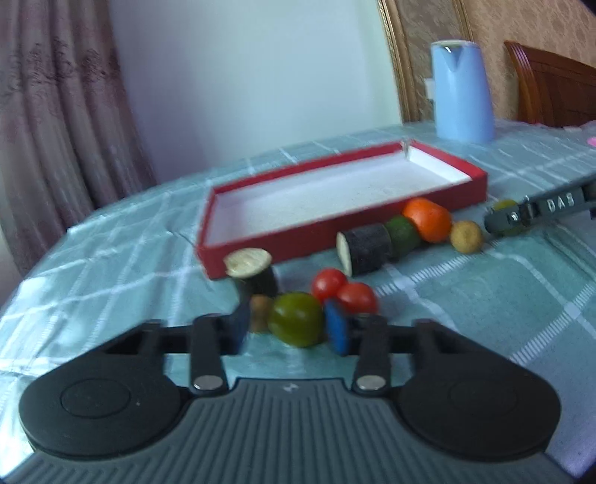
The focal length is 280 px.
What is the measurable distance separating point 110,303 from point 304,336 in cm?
22.0

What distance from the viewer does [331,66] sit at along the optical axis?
1023mm

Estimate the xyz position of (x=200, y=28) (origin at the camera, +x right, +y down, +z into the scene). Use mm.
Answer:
(-408, -947, 956)

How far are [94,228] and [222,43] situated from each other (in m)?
0.984

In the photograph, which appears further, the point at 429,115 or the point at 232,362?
the point at 429,115

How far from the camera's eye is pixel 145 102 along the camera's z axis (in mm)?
1131

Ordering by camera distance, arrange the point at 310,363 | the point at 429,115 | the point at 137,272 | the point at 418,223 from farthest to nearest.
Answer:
the point at 429,115
the point at 137,272
the point at 418,223
the point at 310,363

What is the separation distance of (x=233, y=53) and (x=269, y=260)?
118.3cm

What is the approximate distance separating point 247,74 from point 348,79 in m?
0.443

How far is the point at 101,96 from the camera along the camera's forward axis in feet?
3.092

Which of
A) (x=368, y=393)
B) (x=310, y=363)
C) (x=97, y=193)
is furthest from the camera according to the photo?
(x=97, y=193)

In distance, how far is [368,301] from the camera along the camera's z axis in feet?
0.526

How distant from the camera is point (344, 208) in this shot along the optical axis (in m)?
0.320

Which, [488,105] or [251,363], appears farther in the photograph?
[488,105]

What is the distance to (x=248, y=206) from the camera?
385mm

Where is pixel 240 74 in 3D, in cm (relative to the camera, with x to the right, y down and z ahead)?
(-22.1, -71.4, 106.7)

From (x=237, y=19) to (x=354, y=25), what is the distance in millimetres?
514

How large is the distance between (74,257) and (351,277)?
468mm

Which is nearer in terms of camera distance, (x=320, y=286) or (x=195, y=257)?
(x=320, y=286)

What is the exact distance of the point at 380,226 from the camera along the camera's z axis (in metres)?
0.208

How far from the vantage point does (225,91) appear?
1.109 meters

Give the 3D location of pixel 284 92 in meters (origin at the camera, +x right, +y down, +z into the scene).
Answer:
(-0.023, -0.623, 1.100)

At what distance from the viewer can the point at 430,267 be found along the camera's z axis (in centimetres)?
19.9
